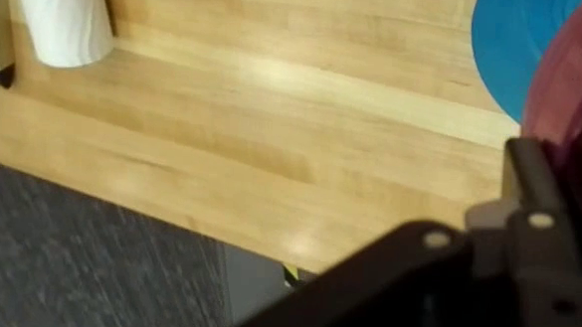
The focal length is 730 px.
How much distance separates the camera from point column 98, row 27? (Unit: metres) About 0.540 m.
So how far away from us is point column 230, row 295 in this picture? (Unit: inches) About 101.2 in.
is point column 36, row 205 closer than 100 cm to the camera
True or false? False.
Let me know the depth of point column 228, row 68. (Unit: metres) About 0.531 m.
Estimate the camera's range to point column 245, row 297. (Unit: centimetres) About 253.6 cm.
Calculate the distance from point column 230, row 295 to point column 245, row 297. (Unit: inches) About 2.4 in.
